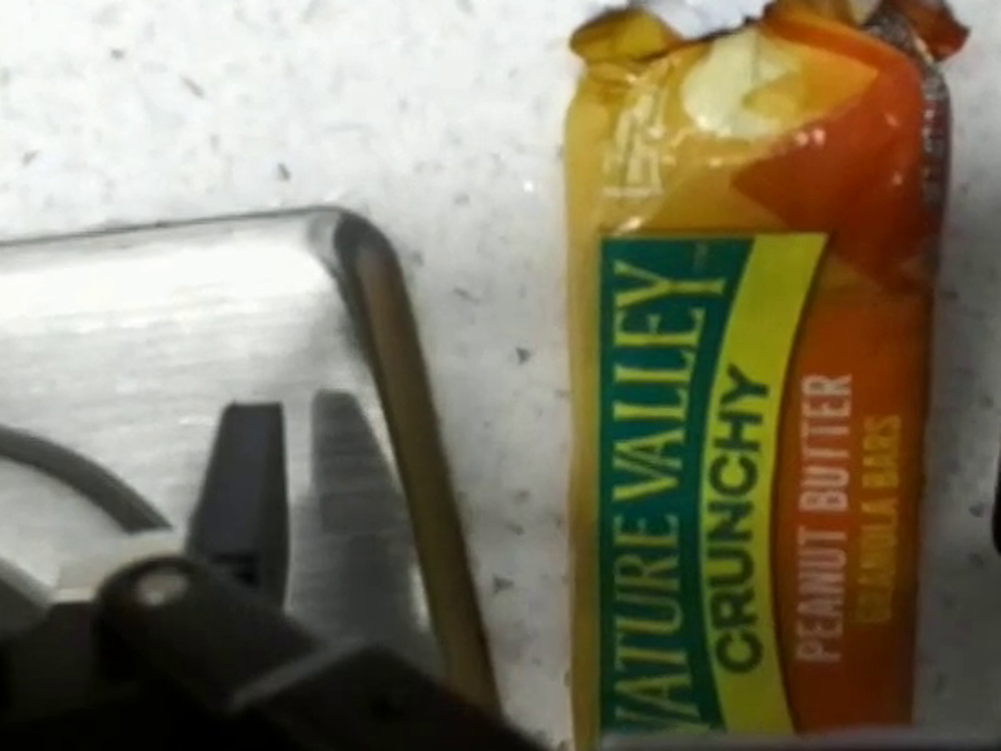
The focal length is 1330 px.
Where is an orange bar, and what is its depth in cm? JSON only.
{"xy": [761, 403], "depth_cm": 15.0}
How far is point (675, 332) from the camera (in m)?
0.15
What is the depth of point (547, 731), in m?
0.19
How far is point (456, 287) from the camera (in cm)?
17.8
